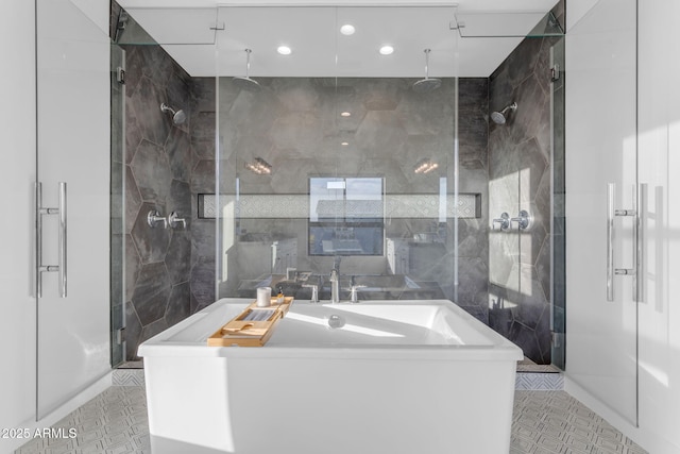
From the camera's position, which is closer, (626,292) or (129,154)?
(626,292)

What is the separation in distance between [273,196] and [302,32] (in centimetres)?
108

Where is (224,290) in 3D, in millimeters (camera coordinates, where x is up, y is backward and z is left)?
(-422, -2516, 762)

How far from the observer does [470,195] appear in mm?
3477

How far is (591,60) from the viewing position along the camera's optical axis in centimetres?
214

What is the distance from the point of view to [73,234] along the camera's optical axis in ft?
6.91

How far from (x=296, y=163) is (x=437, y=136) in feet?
3.10

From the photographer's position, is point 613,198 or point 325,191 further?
point 325,191

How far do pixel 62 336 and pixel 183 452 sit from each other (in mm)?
1061

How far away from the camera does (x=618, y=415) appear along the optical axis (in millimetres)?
1900

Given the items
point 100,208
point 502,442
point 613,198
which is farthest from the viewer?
point 100,208

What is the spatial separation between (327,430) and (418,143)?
179 centimetres

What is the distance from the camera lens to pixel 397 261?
2535 millimetres

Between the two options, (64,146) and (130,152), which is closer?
(64,146)

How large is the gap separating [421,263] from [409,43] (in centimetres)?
145

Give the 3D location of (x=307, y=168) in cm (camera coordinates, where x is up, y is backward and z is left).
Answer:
(39, -253, 22)

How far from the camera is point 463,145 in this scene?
3467 mm

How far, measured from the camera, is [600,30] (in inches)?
80.7

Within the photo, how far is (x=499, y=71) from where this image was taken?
3.20m

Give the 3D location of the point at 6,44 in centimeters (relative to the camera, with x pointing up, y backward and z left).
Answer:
(81, -168, 148)

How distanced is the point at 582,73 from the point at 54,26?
2.88 meters

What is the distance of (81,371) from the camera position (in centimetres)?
215

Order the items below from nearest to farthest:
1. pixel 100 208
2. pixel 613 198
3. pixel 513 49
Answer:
pixel 613 198 → pixel 100 208 → pixel 513 49
